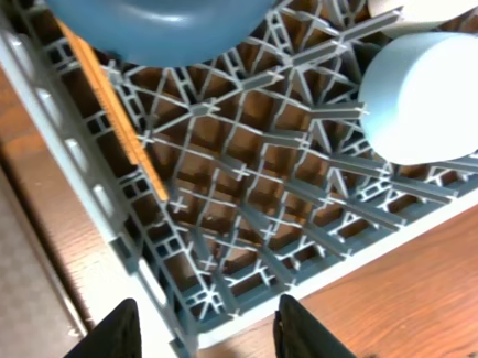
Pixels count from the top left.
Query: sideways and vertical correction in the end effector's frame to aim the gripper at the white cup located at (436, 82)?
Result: Move the gripper 18.2 centimetres to the right and 3.8 centimetres up.
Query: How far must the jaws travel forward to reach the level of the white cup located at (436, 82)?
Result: Something like 21.8 centimetres.
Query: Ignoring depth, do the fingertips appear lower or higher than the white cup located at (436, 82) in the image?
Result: In the image, the fingertips appear lower than the white cup located at (436, 82).
